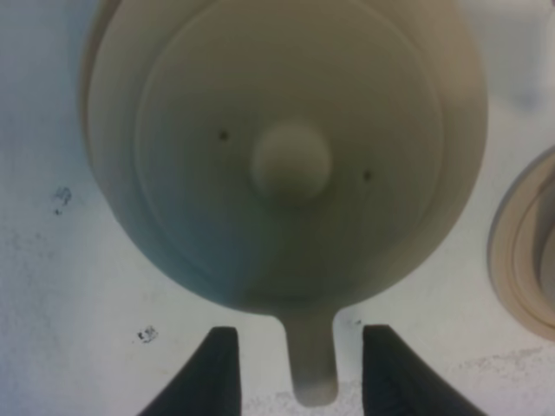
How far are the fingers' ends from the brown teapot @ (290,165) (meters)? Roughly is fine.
about 0.05 meters
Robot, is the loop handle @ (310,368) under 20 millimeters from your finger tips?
yes
